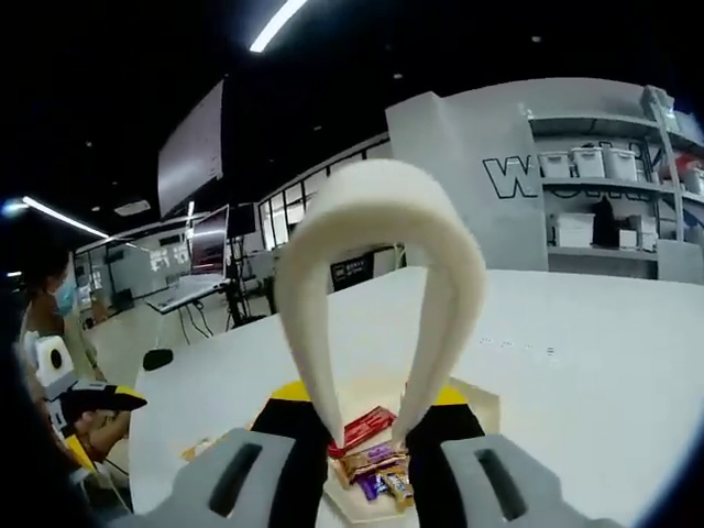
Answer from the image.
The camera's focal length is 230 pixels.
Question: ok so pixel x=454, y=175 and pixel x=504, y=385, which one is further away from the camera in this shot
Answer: Pixel x=454, y=175 is more distant.

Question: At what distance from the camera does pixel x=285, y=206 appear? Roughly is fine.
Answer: Around 201 inches.

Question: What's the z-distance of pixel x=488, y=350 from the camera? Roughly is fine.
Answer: Looks like 14 inches.

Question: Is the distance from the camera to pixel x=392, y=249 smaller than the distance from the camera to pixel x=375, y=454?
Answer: no

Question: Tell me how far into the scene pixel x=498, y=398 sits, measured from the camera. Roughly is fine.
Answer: Estimated at 8 inches.

